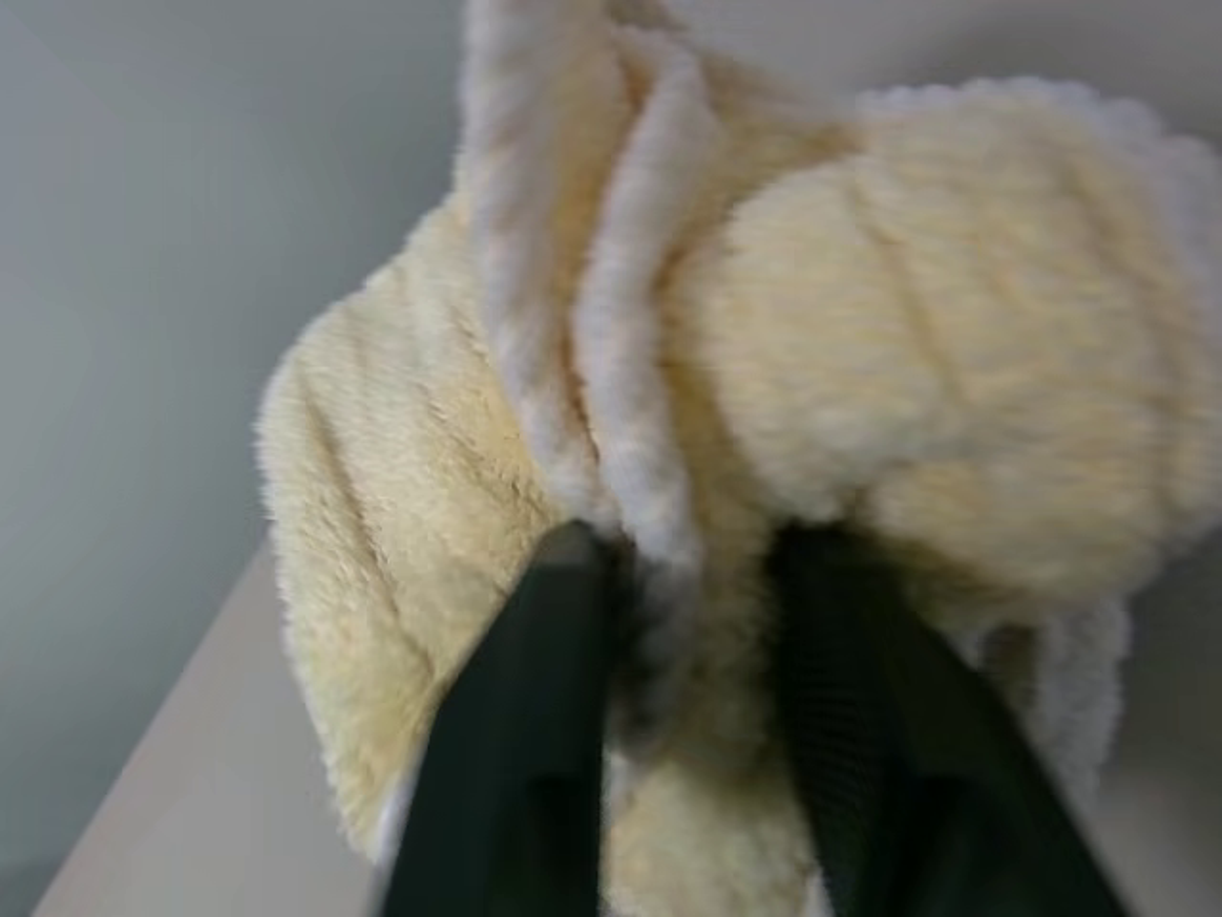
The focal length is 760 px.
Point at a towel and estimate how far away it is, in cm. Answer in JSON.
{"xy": [917, 365], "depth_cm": 6.7}
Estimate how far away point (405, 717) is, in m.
0.112
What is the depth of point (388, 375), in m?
0.118
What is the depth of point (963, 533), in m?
0.074
